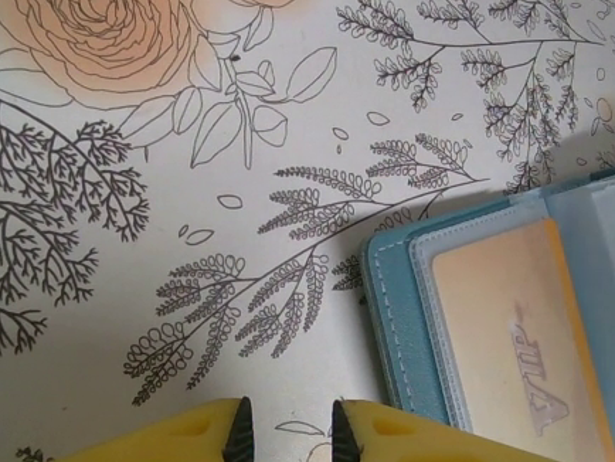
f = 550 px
Relative to the camera, the spot at <269, 332> sits at a depth of 0.115 m.
The estimated distance from the spot at <251, 122> to the spot at <557, 58> is 0.123 m.
The scene depth at the spot at <264, 152> is 0.121 m.
From the lens, the spot at <54, 339> is about 0.093 m away.
The spot at <131, 325> and the spot at <264, 152> are 0.046 m apart.
In this image, the depth of the spot at <251, 122> is roughly 0.120 m.
From the spot at <54, 339> to the spot at <61, 311> it is 0.005 m.
